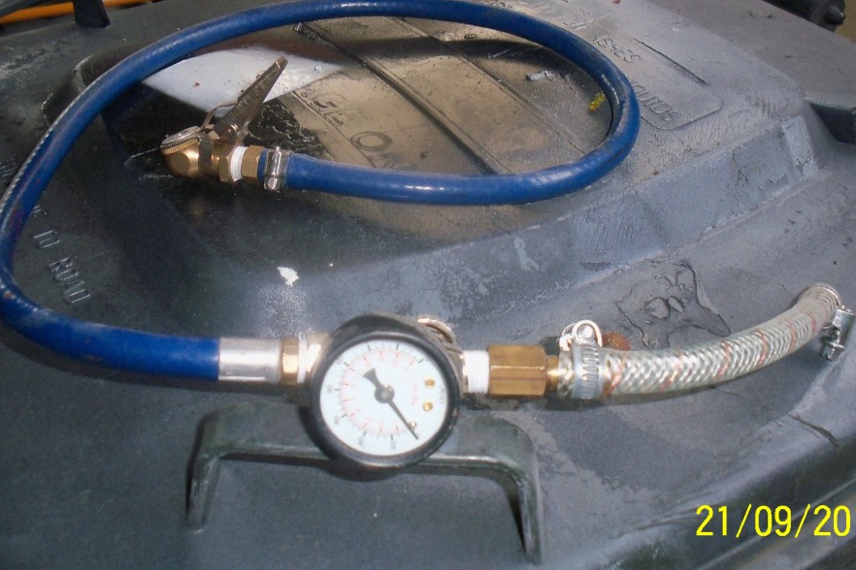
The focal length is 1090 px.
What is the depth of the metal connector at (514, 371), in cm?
35.8
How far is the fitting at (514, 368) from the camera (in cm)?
35.8
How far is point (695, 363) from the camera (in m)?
0.37
